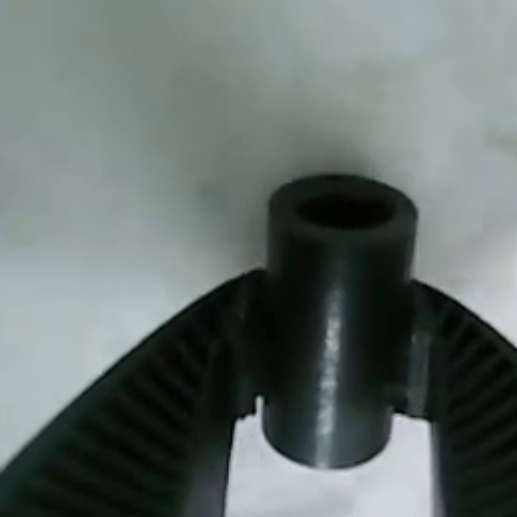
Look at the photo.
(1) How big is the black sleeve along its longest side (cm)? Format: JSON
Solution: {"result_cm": 4.2}
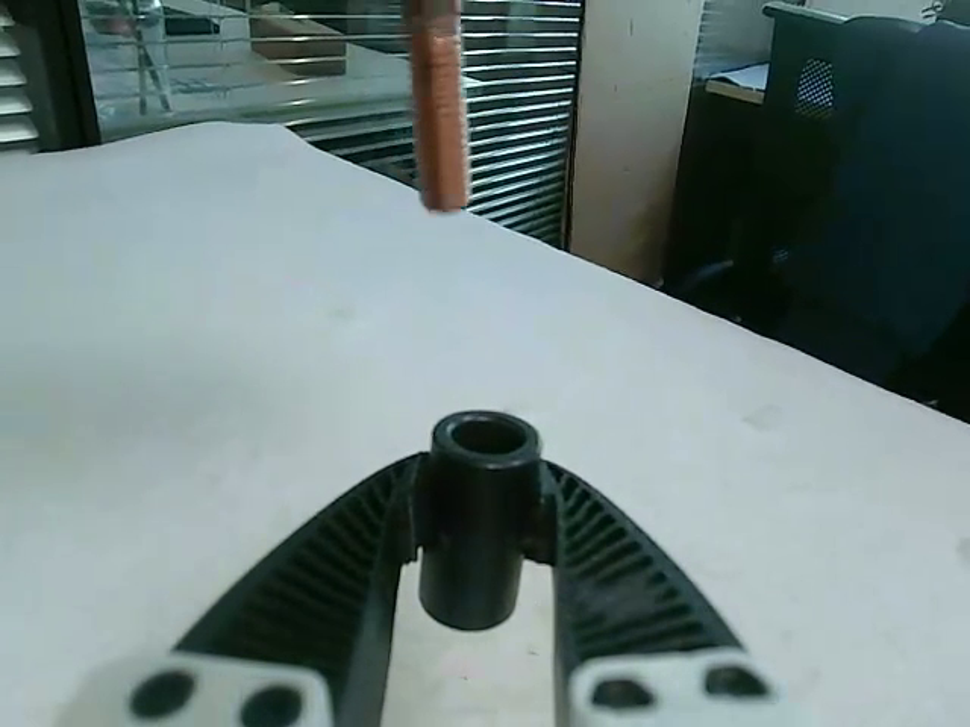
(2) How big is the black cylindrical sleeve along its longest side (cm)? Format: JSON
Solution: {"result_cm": 4.2}
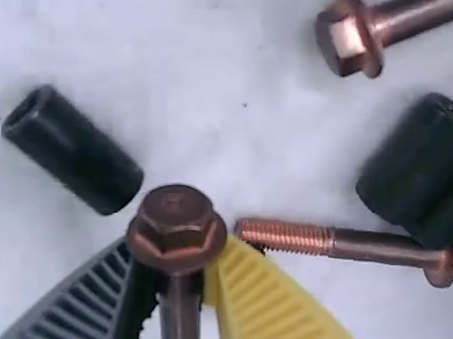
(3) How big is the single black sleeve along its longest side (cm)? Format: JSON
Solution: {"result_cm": 3.6}
